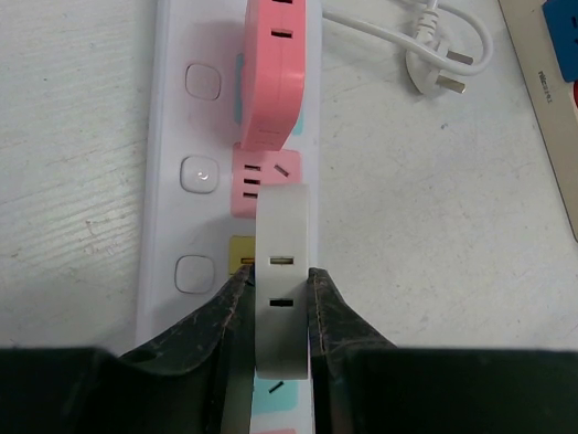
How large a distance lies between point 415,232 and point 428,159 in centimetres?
5.1

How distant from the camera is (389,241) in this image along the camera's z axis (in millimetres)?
263

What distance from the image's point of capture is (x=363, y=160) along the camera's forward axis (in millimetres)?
262

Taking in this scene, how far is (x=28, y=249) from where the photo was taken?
0.600ft

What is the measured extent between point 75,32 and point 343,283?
182mm

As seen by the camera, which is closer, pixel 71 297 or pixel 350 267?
pixel 71 297

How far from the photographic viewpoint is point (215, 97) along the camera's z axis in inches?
7.95

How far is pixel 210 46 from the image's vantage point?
8.07 inches

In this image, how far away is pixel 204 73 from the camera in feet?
0.662

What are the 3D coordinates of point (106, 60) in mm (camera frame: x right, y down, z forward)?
(-85, -73, 206)

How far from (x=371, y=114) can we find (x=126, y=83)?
0.464 ft

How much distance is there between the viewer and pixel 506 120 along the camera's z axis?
12.70 inches

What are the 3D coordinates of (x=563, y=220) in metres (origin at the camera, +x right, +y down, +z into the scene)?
(0.220, 0.003, 0.338)

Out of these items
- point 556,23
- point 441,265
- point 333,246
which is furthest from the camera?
point 556,23

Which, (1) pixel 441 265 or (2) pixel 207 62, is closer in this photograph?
(2) pixel 207 62

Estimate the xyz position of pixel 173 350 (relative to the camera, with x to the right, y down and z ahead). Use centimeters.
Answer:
(-2.0, 2.4, 7.6)

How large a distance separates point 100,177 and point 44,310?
0.204ft

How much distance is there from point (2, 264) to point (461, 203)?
26.3 cm

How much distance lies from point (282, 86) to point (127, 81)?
0.327ft

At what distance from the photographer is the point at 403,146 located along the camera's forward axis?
276 millimetres

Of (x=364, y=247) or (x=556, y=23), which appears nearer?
(x=364, y=247)

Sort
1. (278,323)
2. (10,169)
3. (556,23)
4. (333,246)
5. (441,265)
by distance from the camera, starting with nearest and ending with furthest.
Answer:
(278,323) → (10,169) → (333,246) → (441,265) → (556,23)

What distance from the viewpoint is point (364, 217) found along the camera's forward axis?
25.7cm
